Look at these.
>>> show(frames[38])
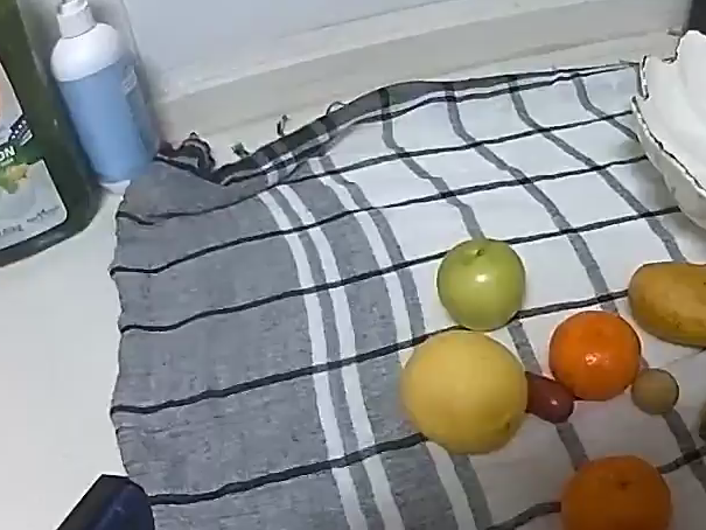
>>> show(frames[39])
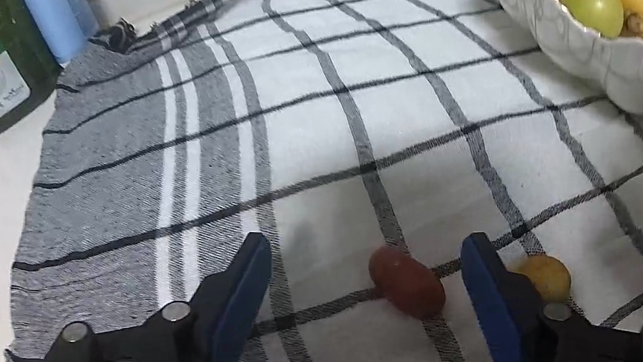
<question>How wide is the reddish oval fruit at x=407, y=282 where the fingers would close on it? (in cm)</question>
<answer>1.9</answer>
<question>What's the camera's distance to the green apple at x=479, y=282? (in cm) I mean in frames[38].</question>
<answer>37.4</answer>
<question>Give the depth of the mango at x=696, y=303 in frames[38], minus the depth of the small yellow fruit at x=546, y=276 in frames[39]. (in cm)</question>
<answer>23.2</answer>
